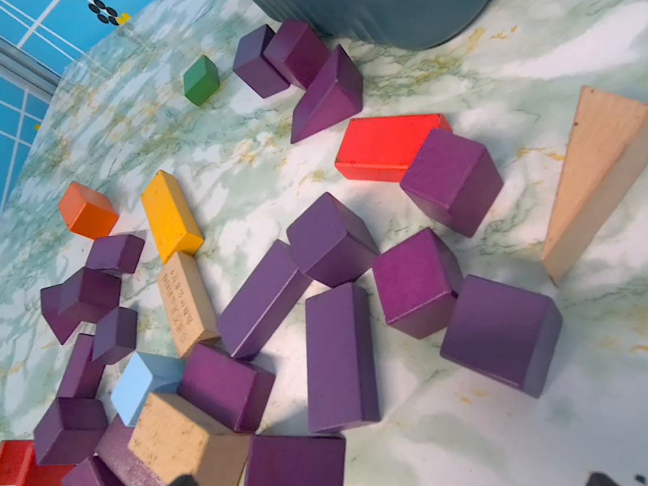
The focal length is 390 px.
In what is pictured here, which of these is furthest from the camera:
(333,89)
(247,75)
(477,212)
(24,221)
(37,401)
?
(24,221)

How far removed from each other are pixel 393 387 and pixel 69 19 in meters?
0.729

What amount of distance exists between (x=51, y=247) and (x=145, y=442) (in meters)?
0.336

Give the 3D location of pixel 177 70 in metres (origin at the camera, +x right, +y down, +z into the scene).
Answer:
(-0.144, -0.163, 0.442)

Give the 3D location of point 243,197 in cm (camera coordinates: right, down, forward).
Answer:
(-5.3, -2.9, 29.0)

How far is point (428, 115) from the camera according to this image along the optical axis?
19.5cm

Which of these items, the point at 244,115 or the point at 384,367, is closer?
the point at 384,367

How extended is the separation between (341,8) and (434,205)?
5.31 inches

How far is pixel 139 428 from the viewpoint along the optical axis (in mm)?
216

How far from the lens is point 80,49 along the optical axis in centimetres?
70.6

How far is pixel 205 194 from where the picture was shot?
320 mm

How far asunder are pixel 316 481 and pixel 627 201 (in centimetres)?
16.4

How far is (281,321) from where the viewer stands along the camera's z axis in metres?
0.224

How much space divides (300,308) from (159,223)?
15.2 cm

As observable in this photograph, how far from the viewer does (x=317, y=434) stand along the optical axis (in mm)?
182

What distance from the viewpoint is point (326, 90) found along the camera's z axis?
0.240 meters

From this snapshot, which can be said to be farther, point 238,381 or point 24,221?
point 24,221

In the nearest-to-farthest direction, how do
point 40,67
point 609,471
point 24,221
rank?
point 609,471 < point 24,221 < point 40,67

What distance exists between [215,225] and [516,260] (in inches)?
8.35

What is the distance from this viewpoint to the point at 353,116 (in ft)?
0.826

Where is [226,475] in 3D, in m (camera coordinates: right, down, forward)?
(-0.046, 0.106, 0.193)

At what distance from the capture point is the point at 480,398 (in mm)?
143
